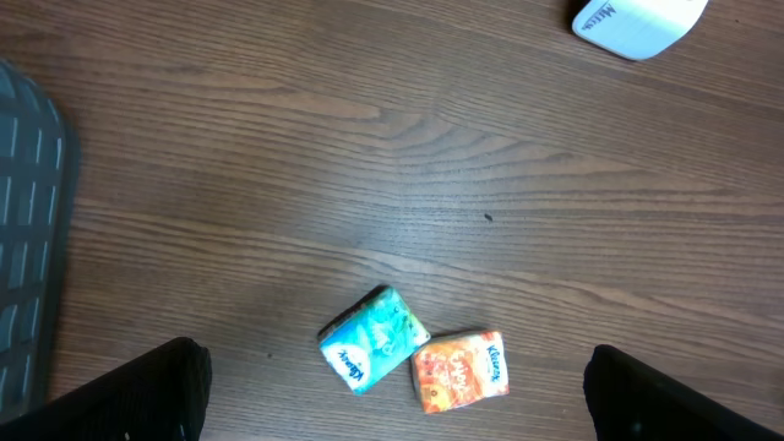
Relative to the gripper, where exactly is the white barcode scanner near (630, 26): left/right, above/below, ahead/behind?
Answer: The white barcode scanner near (630, 26) is 206 mm to the right, 74 mm up and 313 mm forward.
